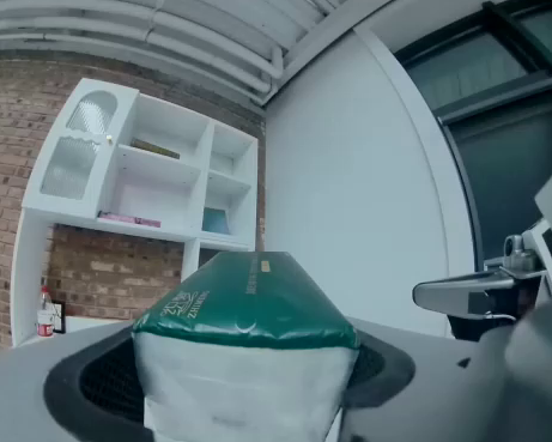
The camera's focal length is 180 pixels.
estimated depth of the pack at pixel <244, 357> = 5.9 cm
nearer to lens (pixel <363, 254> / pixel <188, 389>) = pixel <188, 389>
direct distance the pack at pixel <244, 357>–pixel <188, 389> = 3.1 cm
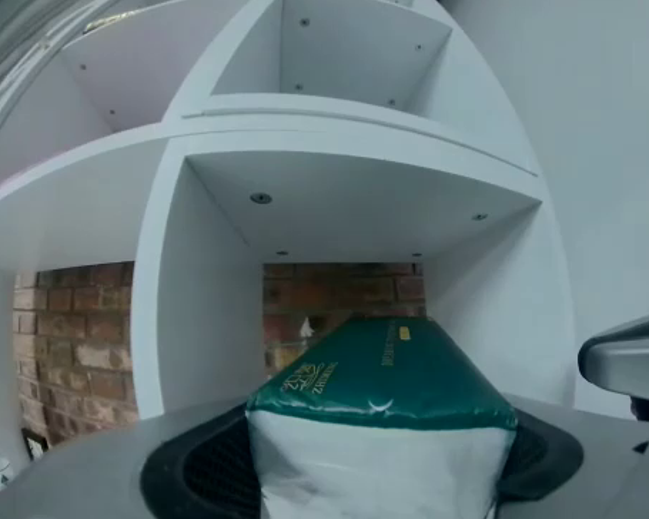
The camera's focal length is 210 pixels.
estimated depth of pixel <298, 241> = 23.8 cm
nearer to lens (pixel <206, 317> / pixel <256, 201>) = pixel <206, 317>
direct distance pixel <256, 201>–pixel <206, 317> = 8.5 cm
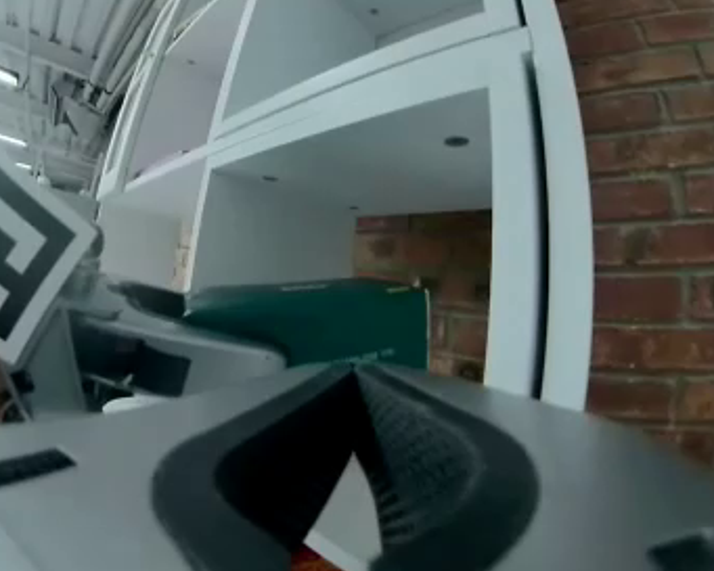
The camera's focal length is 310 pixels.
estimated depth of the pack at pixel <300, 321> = 18.5 cm
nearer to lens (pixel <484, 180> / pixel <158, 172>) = pixel <484, 180>
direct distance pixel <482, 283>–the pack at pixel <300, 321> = 30.8 cm
